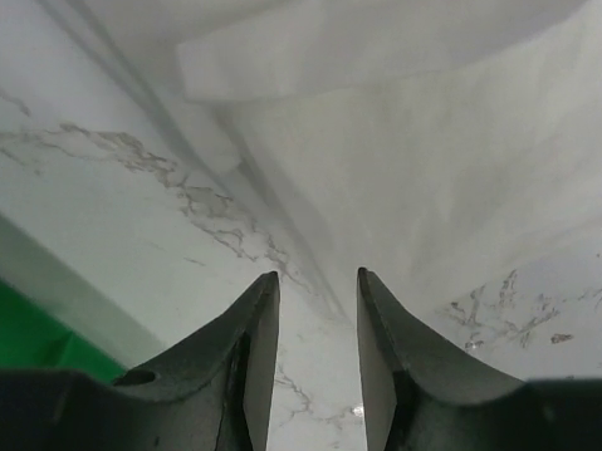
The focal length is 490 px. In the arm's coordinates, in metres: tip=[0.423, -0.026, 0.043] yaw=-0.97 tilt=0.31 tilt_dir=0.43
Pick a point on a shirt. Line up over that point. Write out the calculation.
Shirt: pixel (453, 142)
Spot straight below the gripper: (311, 224)
Offset right in the image ≈ 0.046 m
Offset up in the image ≈ 0.030 m
Image right, in the arm's axes = (cos(yaw), sin(yaw)) = (cos(-0.97), sin(-0.97)) = (0.565, -0.825)
Image up, in the arm's axes = (-sin(yaw), cos(yaw)) = (0.825, 0.565)
Move = offset right × image right + offset up × image up = 0.046 × (0.565, -0.825) + 0.030 × (0.825, 0.565) = (0.051, -0.021) m
Target = tip + move = (0.423, -0.026) + (0.051, -0.021) = (0.474, -0.047) m
Length of the move = √(0.051² + (-0.021)²) = 0.055 m
Lined up before the move (within 0.02 m)? 0.055 ≥ 0.02, so no
